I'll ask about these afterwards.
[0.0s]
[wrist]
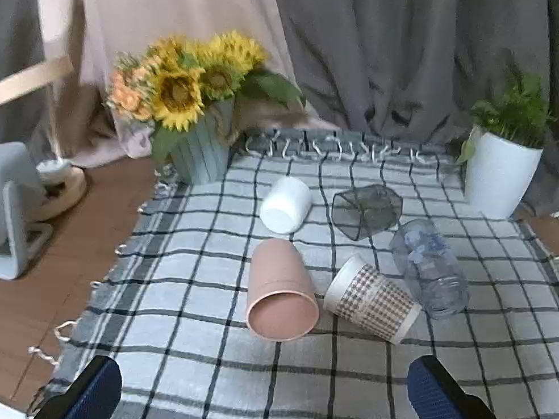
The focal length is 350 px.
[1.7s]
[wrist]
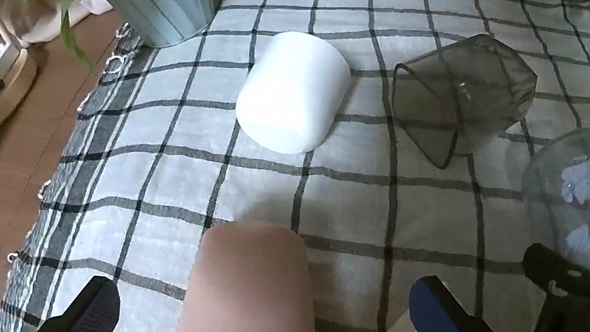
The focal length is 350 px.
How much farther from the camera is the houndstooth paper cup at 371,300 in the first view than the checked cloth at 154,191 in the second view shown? 3.0 inches
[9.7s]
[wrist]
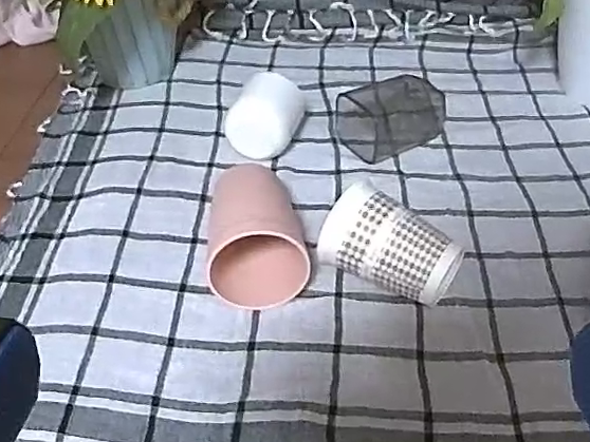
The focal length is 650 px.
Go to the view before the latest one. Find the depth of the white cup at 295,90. 8.4 inches
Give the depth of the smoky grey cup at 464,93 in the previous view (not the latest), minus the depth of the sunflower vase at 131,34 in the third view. -20.0 inches
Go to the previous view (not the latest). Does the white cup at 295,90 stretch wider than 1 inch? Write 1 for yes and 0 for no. 1
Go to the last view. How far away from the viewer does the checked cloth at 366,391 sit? 16.0 inches
